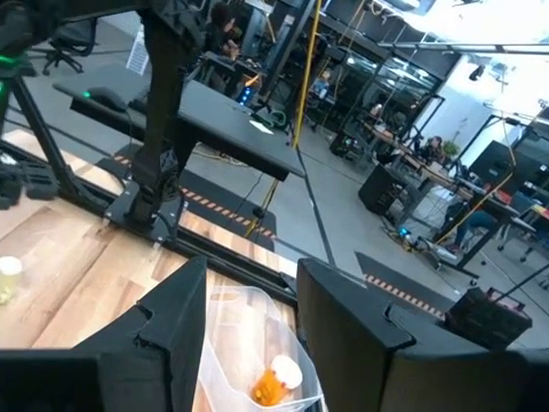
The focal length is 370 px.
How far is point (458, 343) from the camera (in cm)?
6.0
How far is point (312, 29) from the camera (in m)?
1.135
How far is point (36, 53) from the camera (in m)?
3.769
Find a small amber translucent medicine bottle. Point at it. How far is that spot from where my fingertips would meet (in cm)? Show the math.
Where the fingertips would meet: at (257, 271), depth ≈ 10.9 cm
Small amber translucent medicine bottle: at (281, 379), depth ≈ 49.1 cm
Forward = object depth - fingertip depth = 49.1 - 10.9 = 38.2 cm
Right of the fingertips ≈ 7.0 cm
Down from the fingertips ≈ 20.9 cm
Distance = sqrt(forward^2 + right^2 + down^2) = sqrt(38.2^2 + 7.0^2 + 20.9^2) = 44.1 cm
